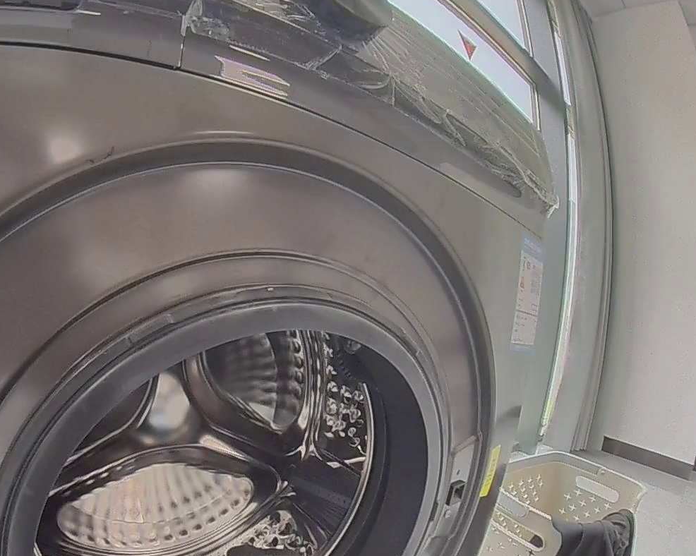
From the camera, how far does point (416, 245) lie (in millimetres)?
246

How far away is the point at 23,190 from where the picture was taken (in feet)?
0.34

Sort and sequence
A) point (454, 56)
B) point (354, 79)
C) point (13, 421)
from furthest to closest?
point (454, 56), point (354, 79), point (13, 421)

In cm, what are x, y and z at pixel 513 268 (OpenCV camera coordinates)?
(14.7, -1.2, 32.9)

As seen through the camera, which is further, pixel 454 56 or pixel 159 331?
pixel 454 56

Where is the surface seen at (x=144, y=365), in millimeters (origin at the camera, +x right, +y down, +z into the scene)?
(-84, 34, 133)

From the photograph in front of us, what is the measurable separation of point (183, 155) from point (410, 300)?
16.4 centimetres

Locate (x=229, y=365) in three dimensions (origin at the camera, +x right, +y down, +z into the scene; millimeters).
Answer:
(-156, 115, 461)

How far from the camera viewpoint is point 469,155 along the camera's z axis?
10.75 inches

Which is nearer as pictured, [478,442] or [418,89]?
[418,89]

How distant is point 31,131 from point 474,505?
1.409 ft

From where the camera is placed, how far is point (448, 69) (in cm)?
26.9

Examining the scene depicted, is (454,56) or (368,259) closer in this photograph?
(368,259)

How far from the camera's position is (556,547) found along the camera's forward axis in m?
0.44

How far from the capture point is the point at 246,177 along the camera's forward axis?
0.17 metres

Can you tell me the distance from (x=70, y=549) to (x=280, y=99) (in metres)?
0.53

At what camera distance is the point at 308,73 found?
0.596ft

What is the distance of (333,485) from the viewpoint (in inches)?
17.28

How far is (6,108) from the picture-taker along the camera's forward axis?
9.7cm

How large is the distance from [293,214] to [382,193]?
2.33 inches

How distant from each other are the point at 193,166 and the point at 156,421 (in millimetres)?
362

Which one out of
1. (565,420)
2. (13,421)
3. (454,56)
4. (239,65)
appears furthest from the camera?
(565,420)

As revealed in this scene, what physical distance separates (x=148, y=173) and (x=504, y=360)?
1.035 feet
